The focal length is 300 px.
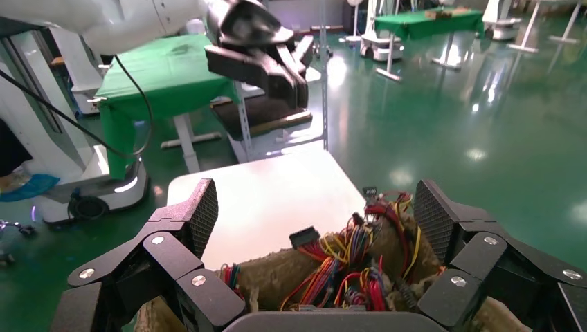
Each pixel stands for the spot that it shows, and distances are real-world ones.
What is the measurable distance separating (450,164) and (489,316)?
1.90 meters

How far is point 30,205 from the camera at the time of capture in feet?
6.67

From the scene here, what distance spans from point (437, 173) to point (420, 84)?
158.7 cm

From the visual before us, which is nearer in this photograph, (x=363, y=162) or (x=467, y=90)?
(x=363, y=162)

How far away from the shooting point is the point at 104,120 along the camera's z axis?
4.194 feet

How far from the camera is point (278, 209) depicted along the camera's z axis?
88.2 cm

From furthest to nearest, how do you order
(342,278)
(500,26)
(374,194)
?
(500,26) → (374,194) → (342,278)

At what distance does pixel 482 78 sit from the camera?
10.588ft

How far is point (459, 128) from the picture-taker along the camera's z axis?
241.7 centimetres

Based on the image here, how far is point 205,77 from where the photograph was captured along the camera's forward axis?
52.68 inches

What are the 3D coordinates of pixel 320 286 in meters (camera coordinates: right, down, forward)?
(0.030, 0.144, 0.373)

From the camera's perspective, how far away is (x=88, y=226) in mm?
1850

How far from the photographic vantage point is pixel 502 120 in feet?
8.11

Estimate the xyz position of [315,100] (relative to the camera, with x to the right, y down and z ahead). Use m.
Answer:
(0.189, -0.648, 2.841)

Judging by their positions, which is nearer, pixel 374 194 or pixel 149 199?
pixel 374 194

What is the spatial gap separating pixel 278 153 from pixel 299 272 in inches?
47.90

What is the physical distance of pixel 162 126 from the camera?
288.2 cm

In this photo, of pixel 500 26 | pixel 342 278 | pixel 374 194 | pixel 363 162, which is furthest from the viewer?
pixel 500 26

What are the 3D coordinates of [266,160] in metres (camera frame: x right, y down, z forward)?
(-0.105, -0.032, 1.098)

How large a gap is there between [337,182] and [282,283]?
1.949 feet

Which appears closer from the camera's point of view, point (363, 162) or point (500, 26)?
point (363, 162)

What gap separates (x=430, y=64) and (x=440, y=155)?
206.8cm

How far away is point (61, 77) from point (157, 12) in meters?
4.18
